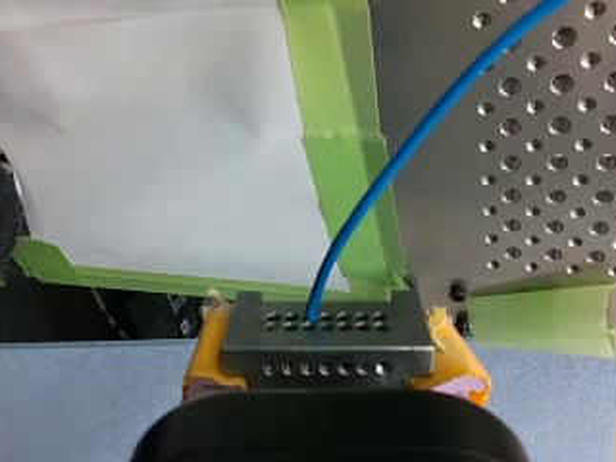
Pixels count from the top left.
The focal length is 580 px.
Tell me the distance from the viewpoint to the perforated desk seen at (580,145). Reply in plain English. The distance between the lens and the perforated desk seen at (580,145) is 257 millimetres.
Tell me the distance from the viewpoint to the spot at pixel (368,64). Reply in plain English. The distance between the lens and the spot at pixel (368,64) is 257 millimetres.
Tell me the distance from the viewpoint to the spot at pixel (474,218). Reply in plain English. The distance between the lens and the spot at pixel (474,218) is 301 millimetres.
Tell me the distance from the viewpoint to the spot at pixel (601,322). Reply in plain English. The distance between the lens and the spot at pixel (601,322) is 302 millimetres.
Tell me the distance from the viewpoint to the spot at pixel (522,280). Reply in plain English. The distance between the lens and the spot at pixel (522,280) is 321 millimetres.
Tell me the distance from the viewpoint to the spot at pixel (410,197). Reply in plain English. The distance between the lens and the spot at pixel (410,197) is 304 millimetres.
